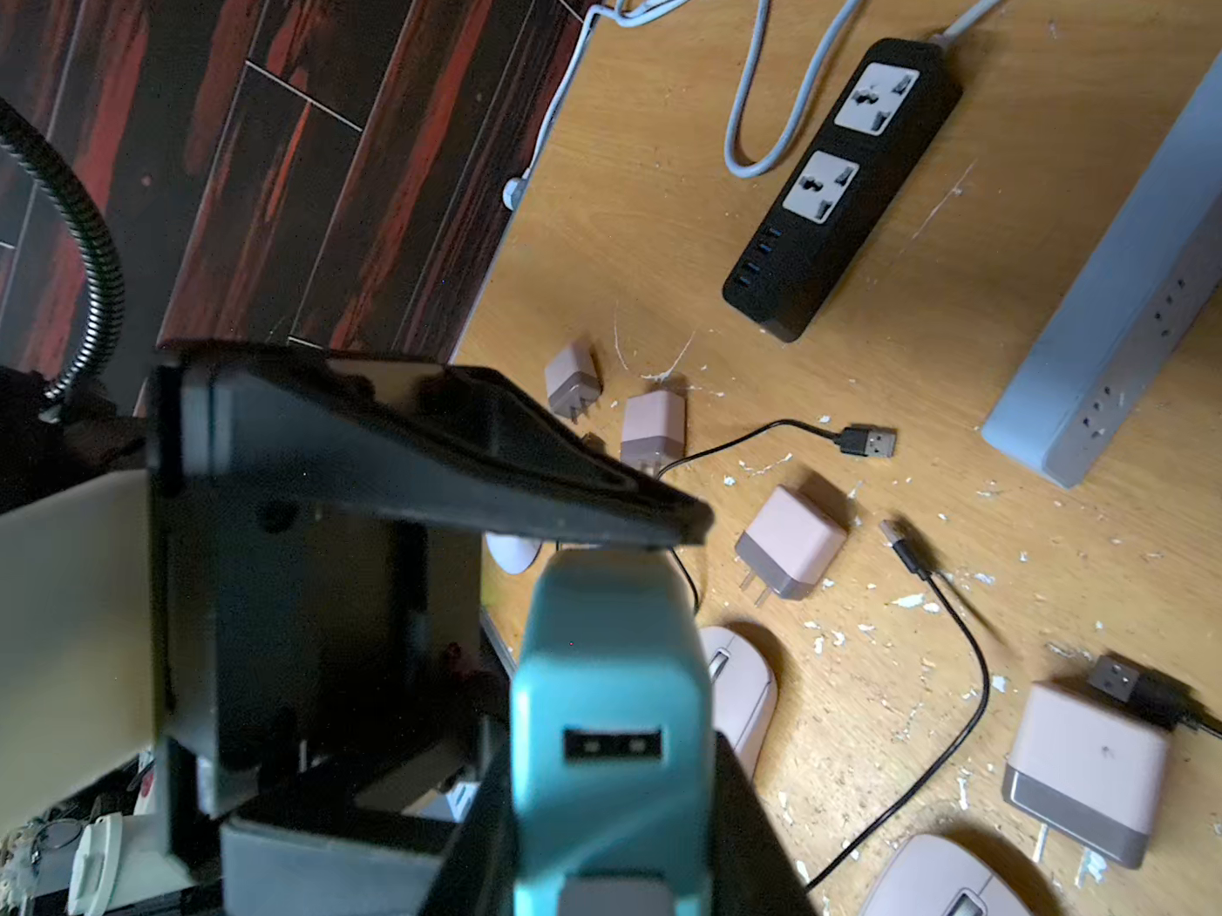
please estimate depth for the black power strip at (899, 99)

Around 31.2 centimeters

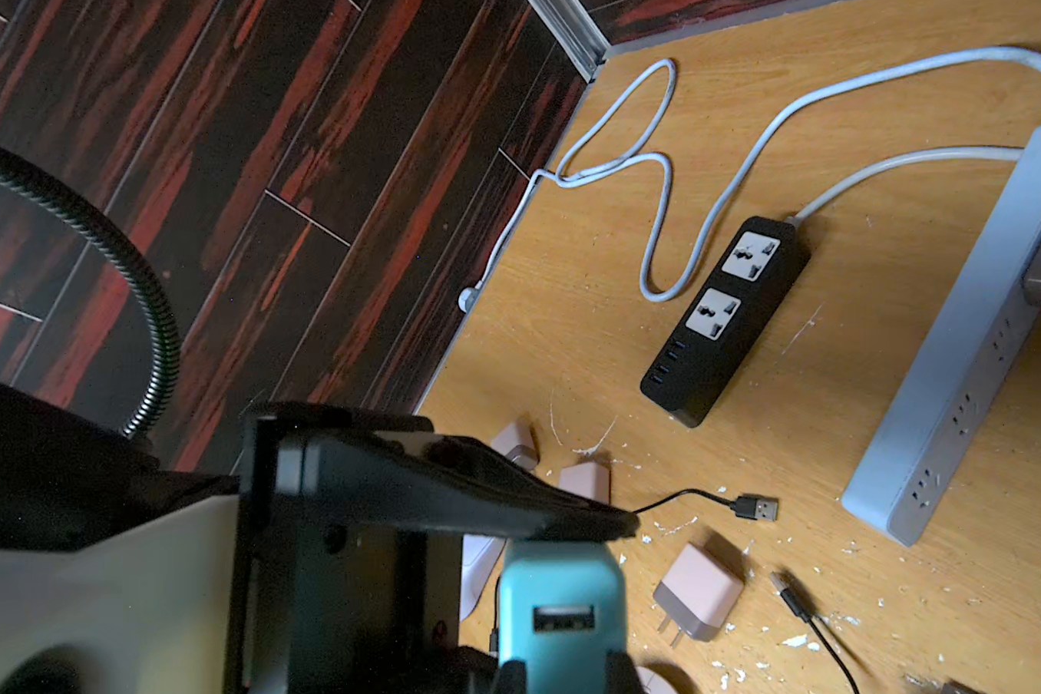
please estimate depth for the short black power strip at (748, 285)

Around 38.5 centimeters

